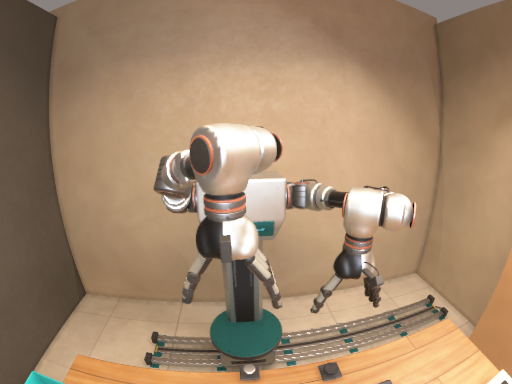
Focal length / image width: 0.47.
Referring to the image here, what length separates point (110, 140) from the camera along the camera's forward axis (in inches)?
56.84

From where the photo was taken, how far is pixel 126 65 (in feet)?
4.34

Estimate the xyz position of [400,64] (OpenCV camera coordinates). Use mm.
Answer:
(1162, -1025, 1487)

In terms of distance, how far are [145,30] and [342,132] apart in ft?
5.19

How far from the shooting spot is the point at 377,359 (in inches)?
21.50

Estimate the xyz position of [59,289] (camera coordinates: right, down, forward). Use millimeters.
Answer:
(-1590, 789, 1358)

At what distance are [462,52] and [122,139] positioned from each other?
2.75 m

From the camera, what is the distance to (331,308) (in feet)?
5.66

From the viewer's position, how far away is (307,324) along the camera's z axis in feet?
5.16

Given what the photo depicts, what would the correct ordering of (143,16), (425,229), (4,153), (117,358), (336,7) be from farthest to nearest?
1. (425,229)
2. (336,7)
3. (143,16)
4. (117,358)
5. (4,153)

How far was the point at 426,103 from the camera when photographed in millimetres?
1587

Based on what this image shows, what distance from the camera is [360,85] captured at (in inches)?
59.56

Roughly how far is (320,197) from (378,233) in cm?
130.1

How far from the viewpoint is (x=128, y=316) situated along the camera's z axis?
1.56m

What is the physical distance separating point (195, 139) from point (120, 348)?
173.5 centimetres

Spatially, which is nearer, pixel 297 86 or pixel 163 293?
pixel 297 86

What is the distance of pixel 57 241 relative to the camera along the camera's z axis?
1.44 m

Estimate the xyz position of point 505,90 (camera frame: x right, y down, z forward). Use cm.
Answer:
(173.7, -70.7, 89.2)

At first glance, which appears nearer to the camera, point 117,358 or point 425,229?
point 117,358

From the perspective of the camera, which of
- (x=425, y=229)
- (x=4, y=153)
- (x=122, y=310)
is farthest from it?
(x=425, y=229)

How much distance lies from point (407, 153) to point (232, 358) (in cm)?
195.5

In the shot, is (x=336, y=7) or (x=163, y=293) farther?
(x=163, y=293)

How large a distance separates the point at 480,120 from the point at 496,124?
162mm
